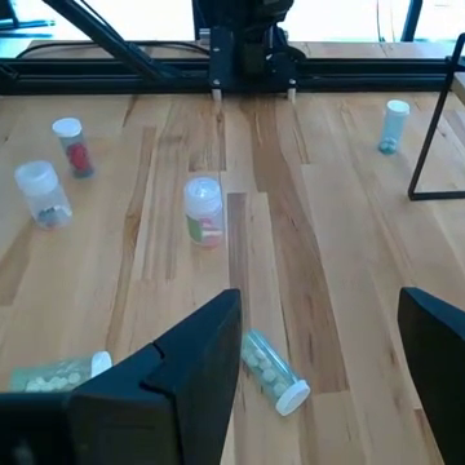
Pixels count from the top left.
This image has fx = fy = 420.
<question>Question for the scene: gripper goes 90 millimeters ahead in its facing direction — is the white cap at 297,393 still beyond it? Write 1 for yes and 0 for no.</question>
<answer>1</answer>
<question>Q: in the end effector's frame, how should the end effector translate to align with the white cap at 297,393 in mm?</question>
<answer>left: 4 / down: 150</answer>
